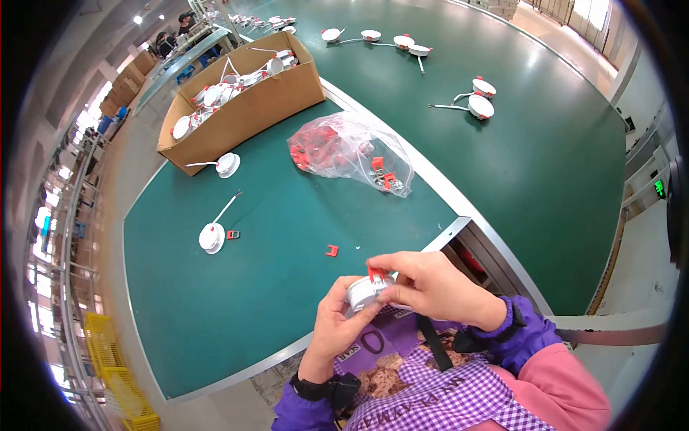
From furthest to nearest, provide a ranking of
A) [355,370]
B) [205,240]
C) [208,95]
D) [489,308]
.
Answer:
[208,95] → [205,240] → [355,370] → [489,308]

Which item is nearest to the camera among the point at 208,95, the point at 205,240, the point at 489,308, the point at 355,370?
the point at 489,308

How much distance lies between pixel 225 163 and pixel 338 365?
1.769 feet

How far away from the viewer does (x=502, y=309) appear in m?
0.205

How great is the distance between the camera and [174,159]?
0.429 m

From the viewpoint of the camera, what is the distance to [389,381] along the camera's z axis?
275 millimetres

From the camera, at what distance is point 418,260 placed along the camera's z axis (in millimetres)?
214

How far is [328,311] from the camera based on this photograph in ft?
0.822

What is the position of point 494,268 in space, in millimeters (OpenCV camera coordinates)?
(310, 120, 385)

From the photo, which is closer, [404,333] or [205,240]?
[404,333]

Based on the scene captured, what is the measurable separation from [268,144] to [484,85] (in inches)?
23.93

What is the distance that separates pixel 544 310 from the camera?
0.905 ft

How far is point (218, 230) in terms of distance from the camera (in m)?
0.424

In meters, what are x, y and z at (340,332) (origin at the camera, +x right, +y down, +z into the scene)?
(-0.011, 0.148, 0.242)

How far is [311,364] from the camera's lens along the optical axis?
24.3 centimetres

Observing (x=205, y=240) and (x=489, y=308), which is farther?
(x=205, y=240)

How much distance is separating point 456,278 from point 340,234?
0.762 ft

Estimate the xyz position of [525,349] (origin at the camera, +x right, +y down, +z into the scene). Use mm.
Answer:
(247, 192, 188)

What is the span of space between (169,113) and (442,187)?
0.795m

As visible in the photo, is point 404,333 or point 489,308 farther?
point 404,333

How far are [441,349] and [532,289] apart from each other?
0.216 metres

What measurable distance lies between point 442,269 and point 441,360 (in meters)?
0.200

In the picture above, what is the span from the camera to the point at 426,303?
206mm
